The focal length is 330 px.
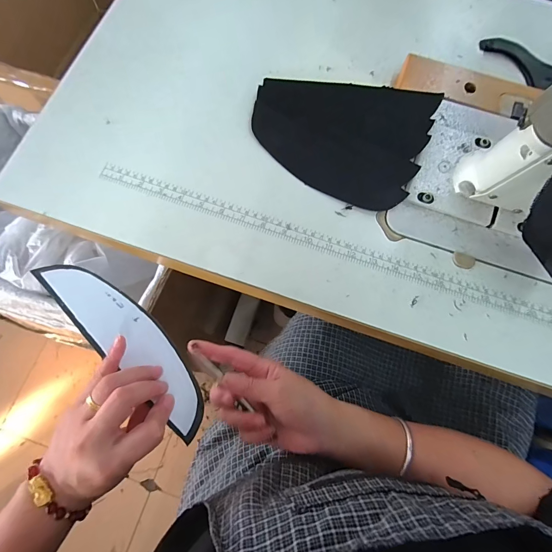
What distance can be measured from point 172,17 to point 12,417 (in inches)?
47.19

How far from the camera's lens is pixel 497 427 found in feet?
1.468

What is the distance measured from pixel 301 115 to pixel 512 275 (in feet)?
1.001

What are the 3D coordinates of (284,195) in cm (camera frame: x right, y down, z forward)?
(1.0, -9.4, 38.5)

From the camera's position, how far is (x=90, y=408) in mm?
256

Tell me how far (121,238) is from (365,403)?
0.368 m

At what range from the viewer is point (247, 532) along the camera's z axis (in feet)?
0.685

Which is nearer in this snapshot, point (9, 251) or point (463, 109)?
point (463, 109)

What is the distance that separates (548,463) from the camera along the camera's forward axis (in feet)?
1.979

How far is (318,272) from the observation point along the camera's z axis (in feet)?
1.190

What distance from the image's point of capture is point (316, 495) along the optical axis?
229 mm

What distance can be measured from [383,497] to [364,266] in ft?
0.711

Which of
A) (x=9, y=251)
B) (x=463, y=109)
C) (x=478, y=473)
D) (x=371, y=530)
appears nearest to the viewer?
(x=371, y=530)

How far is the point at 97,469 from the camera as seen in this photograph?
0.804 feet

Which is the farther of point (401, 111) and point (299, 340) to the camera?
point (299, 340)

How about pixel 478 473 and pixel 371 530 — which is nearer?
pixel 371 530

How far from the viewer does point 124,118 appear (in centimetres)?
40.6

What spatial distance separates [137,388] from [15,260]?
1.694 feet

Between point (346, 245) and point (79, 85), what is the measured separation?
387mm

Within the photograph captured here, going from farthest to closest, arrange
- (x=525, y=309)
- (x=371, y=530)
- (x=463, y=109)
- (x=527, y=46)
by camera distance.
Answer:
(x=527, y=46) → (x=463, y=109) → (x=525, y=309) → (x=371, y=530)

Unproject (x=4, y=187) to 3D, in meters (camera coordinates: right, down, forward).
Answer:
(-0.305, -0.099, 0.371)

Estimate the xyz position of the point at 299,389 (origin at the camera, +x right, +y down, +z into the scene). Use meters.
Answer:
(0.023, 0.108, 0.314)

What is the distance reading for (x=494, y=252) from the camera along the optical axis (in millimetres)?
374
